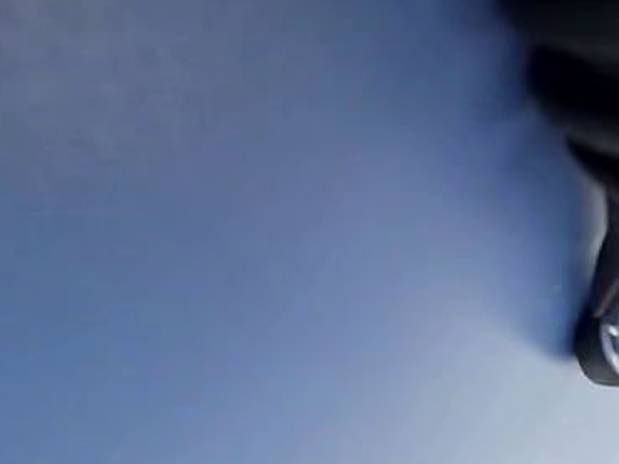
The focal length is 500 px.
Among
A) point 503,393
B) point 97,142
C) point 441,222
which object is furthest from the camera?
point 503,393

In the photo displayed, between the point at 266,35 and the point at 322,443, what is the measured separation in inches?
1.99

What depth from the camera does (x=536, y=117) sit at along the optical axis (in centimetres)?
6.5

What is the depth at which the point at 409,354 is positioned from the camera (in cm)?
7.1

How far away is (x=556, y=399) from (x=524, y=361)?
18 millimetres

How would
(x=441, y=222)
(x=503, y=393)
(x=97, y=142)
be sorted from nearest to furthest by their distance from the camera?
(x=97, y=142), (x=441, y=222), (x=503, y=393)

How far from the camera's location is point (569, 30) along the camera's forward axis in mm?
47

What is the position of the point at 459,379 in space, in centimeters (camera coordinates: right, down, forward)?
(2.5, 2.4, 8.0)

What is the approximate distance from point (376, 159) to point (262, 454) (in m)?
0.038

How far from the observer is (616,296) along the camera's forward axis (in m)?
0.072

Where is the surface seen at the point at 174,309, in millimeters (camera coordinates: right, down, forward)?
(-13, 8, 50)

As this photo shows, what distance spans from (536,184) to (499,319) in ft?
0.075

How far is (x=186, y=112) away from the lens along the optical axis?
0.045 m

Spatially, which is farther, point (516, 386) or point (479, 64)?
point (516, 386)

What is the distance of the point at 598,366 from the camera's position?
84 millimetres

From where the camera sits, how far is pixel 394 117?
0.055 m

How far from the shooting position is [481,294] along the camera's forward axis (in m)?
0.074

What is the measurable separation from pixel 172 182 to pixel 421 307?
38mm

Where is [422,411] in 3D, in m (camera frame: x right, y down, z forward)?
(0.018, 0.029, 0.078)

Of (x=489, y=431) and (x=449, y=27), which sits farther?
(x=489, y=431)

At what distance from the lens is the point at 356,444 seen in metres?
0.072

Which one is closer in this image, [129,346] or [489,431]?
[129,346]
